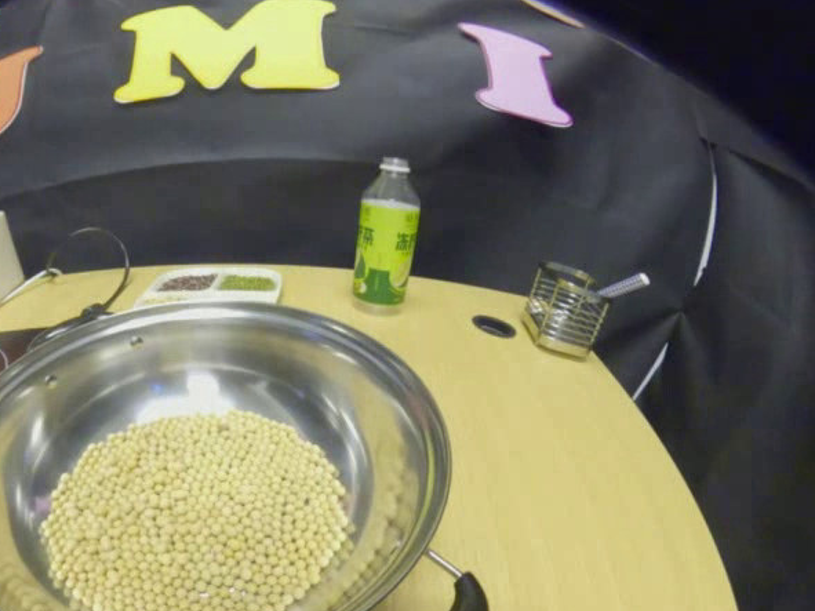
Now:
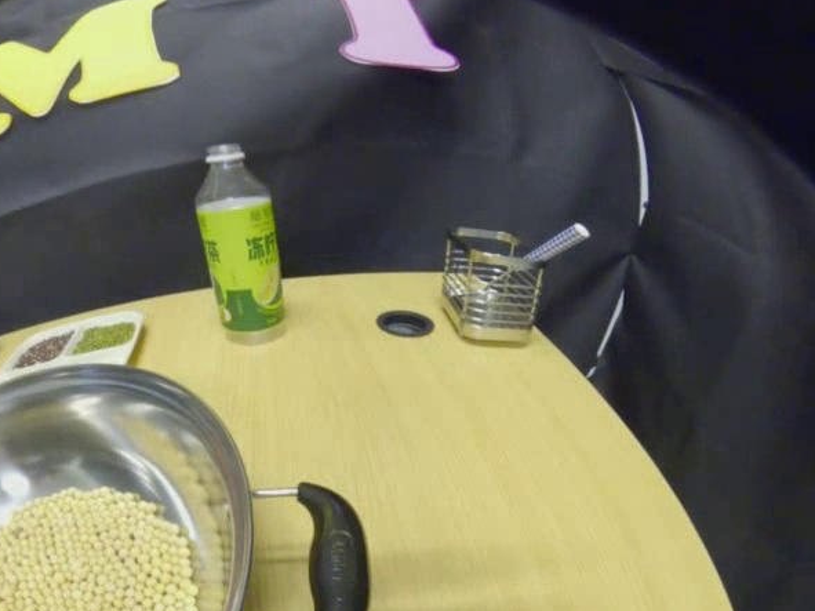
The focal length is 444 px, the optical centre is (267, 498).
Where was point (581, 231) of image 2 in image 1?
[643, 279]
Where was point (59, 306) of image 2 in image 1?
[185, 256]
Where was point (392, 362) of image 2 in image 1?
[484, 351]
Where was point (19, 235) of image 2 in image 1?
[165, 185]
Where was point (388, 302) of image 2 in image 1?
[480, 308]
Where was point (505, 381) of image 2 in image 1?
[569, 385]
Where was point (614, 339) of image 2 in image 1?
[652, 383]
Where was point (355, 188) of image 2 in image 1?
[465, 211]
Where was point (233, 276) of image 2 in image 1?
[379, 258]
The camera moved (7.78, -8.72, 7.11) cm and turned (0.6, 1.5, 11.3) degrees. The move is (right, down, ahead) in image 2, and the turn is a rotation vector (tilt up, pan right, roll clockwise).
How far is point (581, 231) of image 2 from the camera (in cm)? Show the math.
Match in image 1: (643, 279)
Lens distortion: too large to triangulate
Depth by eye ≈ 21.0 cm
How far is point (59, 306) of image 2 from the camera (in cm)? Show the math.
Match in image 1: (185, 256)
Lens distortion: too large to triangulate
Depth by eye ≈ 58.5 cm
